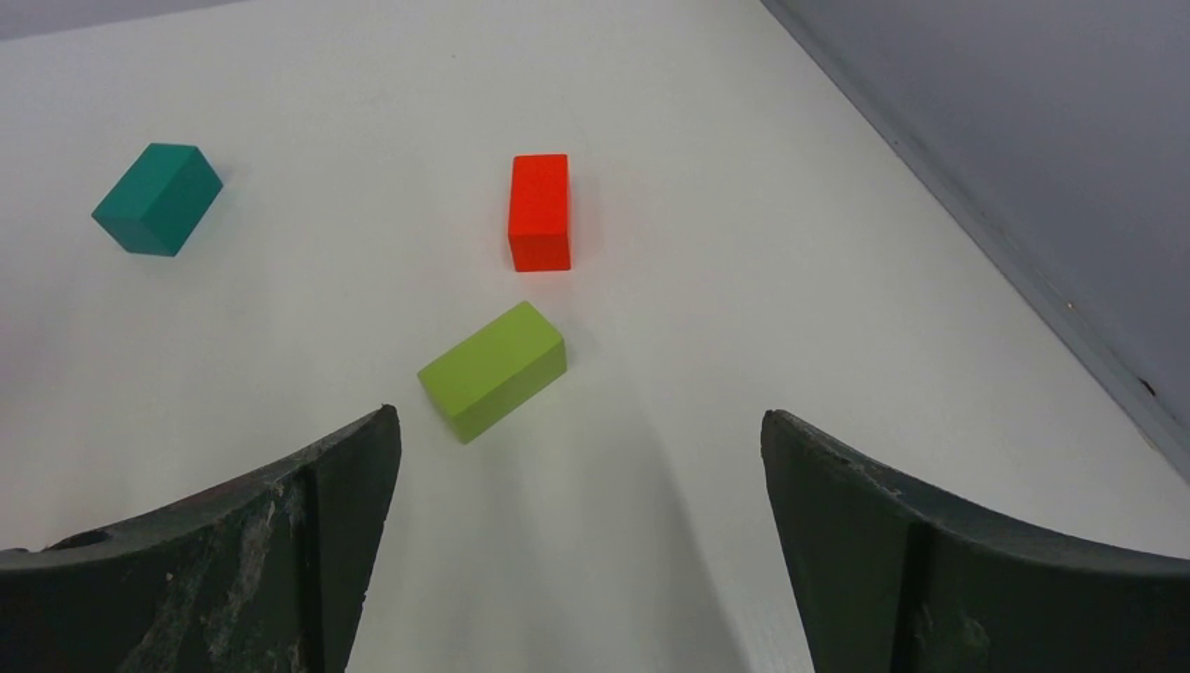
- What does the red block at column 539, row 211 measure across, in cm? Reply in plain English.
- Somewhere near 2.5 cm.
- camera to the teal block at column 150, row 211 distance pls
Report lengths in cm. Reply in plain English.
- 26.8 cm.
- How far does the camera sit from the red block at column 539, row 211, in cm? Reply in plain English.
- Somewhere near 26.0 cm.
